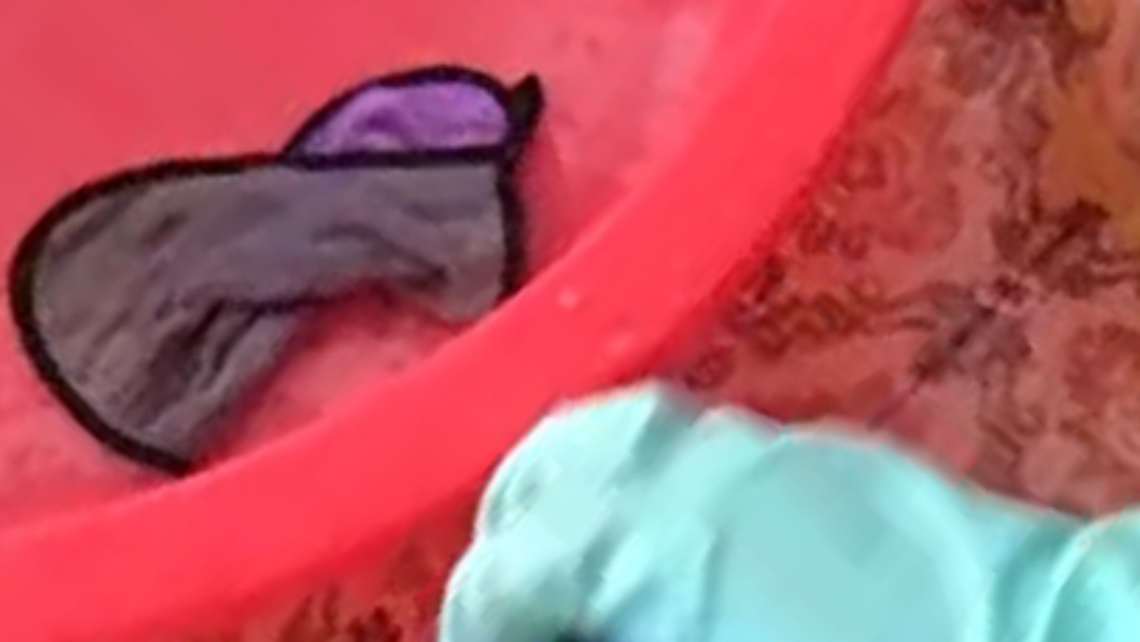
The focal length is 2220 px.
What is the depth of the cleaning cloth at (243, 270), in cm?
82.9
